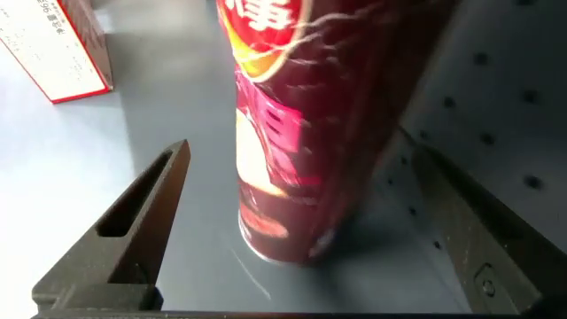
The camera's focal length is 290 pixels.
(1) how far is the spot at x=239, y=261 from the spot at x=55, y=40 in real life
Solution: roughly 20.9 centimeters
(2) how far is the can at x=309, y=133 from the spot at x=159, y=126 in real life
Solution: roughly 19.5 centimeters
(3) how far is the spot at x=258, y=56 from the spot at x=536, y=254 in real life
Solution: roughly 8.5 centimeters
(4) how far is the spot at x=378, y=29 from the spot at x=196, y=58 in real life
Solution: roughly 26.5 centimeters
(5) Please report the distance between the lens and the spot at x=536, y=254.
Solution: roughly 7.0 centimeters
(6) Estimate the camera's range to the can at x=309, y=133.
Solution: roughly 8.8 centimeters
